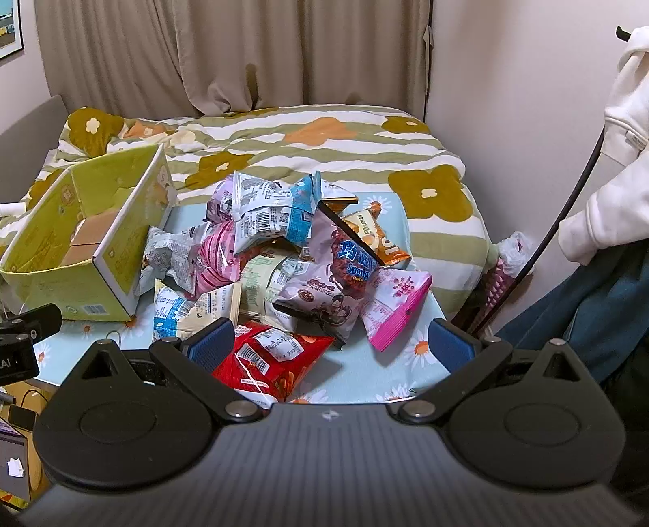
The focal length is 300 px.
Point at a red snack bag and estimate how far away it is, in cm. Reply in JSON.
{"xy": [269, 359], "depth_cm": 26.2}
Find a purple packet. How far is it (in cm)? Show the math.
Position in the image: (334, 269)
Edges: (310, 321), (351, 230)
Apparent size = sqrt((351 - 310)**2 + (321 - 230)**2) = 100 px
Actual size ~ 10.5 cm
Distance from the camera = focal length * actual size / apparent size = 300 * 10.5 / 100 = 31.5 cm
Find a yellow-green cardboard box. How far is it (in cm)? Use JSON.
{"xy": [97, 288], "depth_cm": 28.9}
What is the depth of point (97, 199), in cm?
49.1
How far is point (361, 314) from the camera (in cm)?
33.3
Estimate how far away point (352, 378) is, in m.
0.305
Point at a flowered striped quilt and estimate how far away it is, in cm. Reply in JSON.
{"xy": [366, 148], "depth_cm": 102.2}
